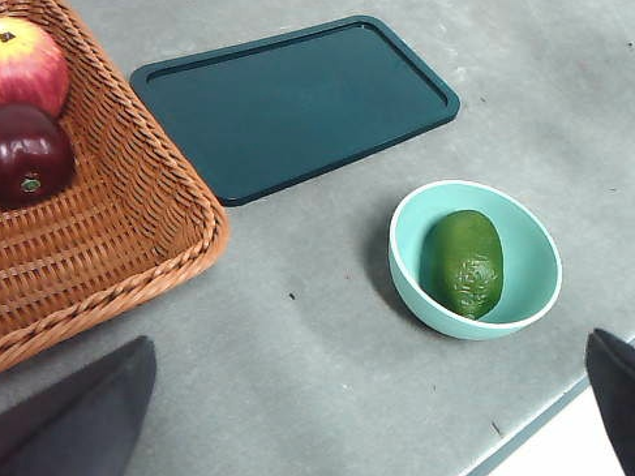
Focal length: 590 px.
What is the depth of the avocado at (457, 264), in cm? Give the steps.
Physical size ≈ 5.7 cm
Endpoints: (420, 264), (502, 264)
Size in pixels = 502 - 420 = 82 px
Depth = focal length × physical size / size in pixels = 590 × 5.7 / 82 = 41.0 cm
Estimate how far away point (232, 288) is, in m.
0.397
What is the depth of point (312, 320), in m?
0.396
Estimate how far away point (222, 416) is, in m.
0.345
